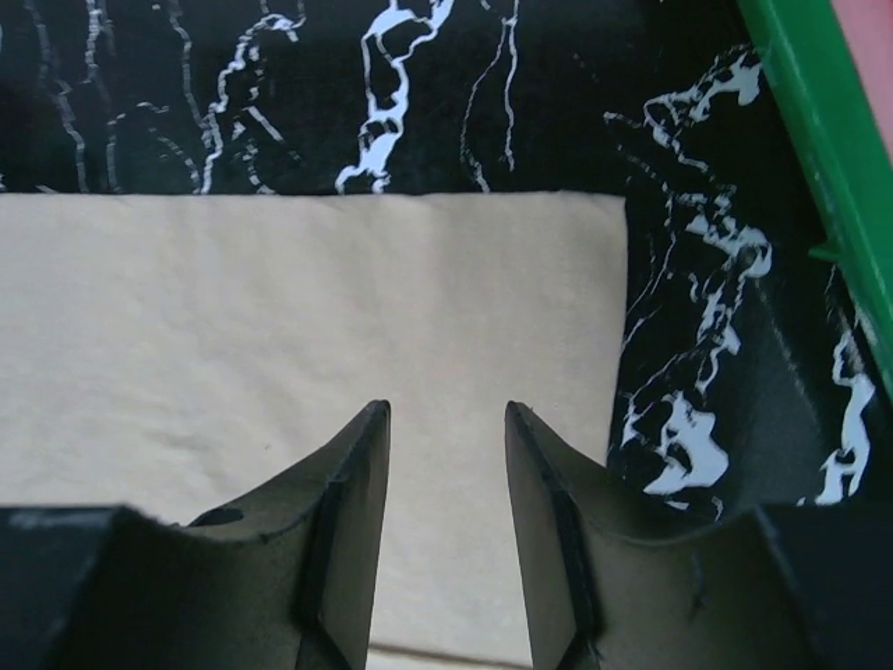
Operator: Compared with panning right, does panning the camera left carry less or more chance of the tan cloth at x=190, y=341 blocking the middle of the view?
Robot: more
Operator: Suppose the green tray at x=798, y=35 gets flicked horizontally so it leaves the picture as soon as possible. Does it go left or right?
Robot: right
